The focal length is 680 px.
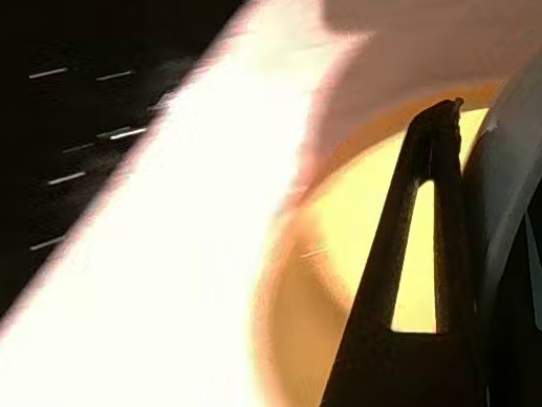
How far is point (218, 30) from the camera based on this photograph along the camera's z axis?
0.200 meters

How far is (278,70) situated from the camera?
0.667ft

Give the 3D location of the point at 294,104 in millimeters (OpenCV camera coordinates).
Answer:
(7, -30, 207)

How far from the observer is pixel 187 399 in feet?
0.837

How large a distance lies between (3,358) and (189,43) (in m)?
0.128

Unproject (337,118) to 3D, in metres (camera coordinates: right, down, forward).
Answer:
(0.020, -0.026, 0.207)

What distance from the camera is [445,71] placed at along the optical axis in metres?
0.198

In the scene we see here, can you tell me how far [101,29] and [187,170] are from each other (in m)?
0.048

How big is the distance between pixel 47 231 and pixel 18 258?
0.55 inches

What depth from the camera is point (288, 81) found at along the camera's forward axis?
204 mm

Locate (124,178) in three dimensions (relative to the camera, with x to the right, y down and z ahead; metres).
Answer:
(-0.044, -0.008, 0.222)

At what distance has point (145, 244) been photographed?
23.1 cm

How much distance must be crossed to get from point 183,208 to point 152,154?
0.020 m

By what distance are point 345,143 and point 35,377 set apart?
135mm

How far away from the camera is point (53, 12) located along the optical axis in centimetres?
20.2

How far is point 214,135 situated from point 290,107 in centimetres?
2.5

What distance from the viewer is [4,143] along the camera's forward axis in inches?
8.65

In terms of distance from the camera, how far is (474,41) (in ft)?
0.634
